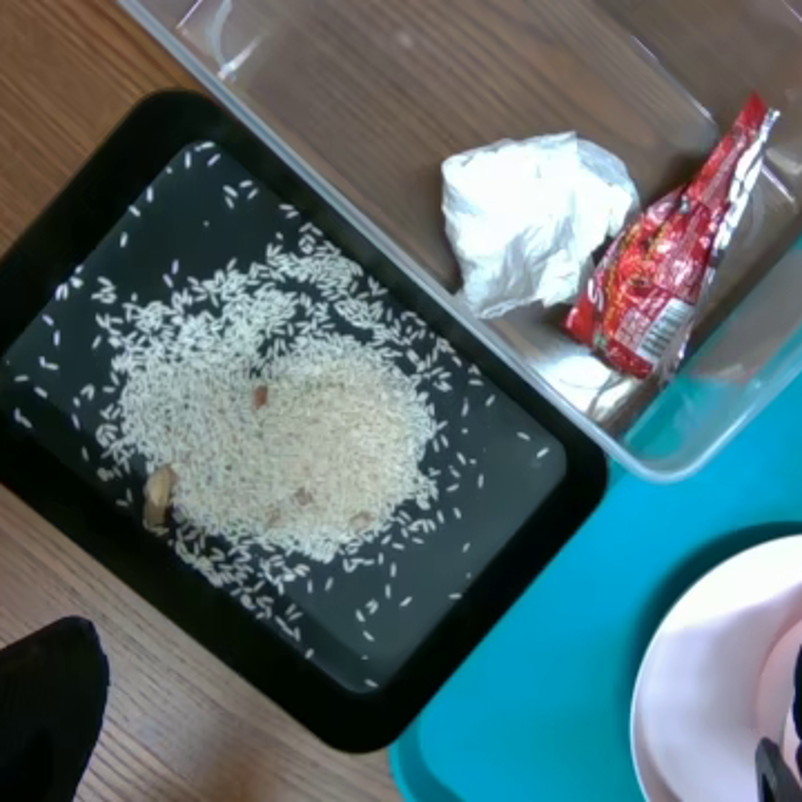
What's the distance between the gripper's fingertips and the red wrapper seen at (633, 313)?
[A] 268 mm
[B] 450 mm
A
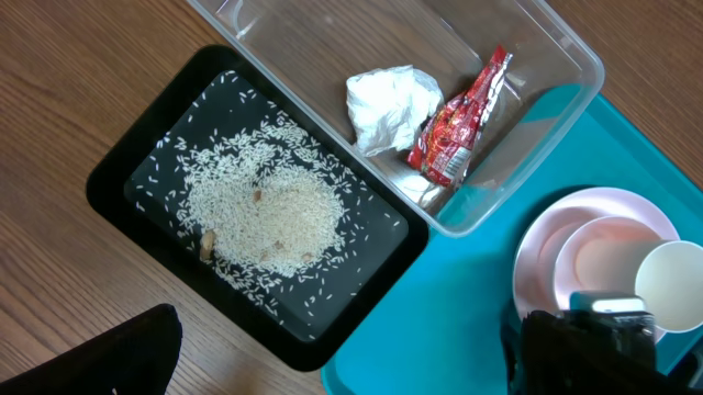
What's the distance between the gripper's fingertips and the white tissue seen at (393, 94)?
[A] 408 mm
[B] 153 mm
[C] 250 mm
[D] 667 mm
C
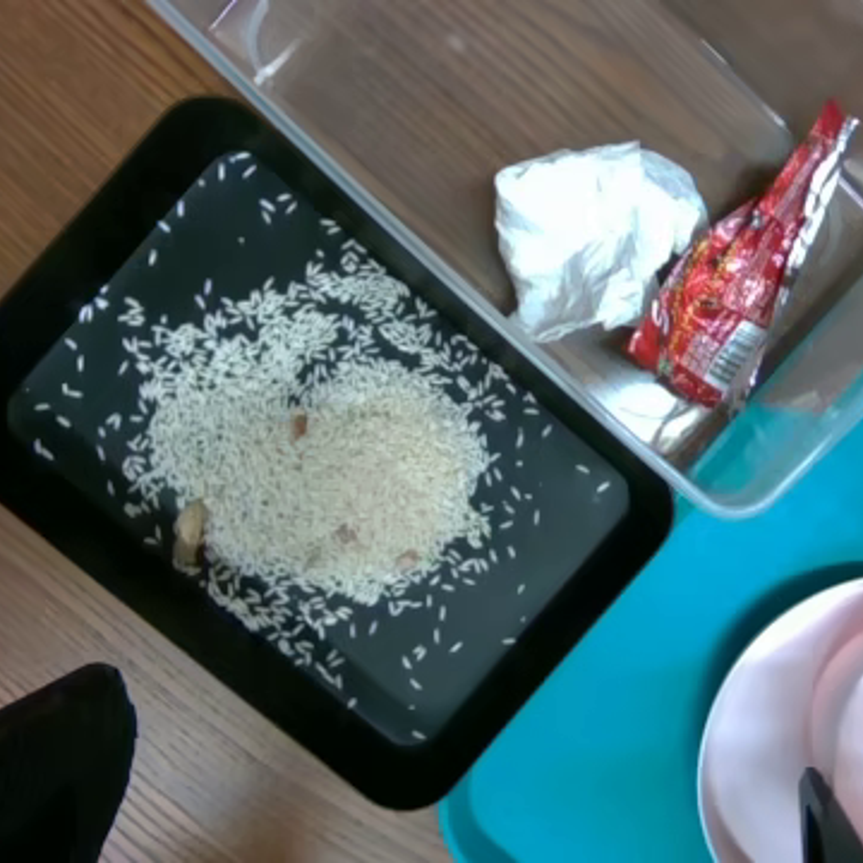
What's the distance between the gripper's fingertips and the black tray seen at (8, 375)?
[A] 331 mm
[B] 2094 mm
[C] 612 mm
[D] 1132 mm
A
